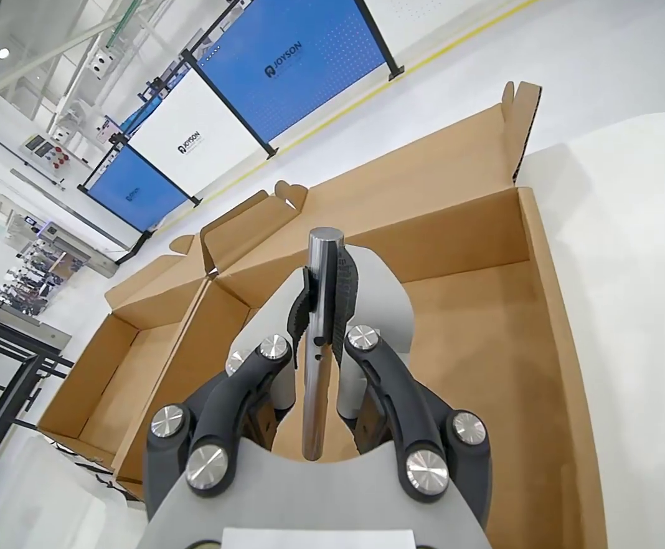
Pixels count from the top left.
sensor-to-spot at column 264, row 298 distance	0.359m
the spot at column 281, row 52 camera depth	2.369m
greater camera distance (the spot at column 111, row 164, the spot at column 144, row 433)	the spot at column 111, row 164
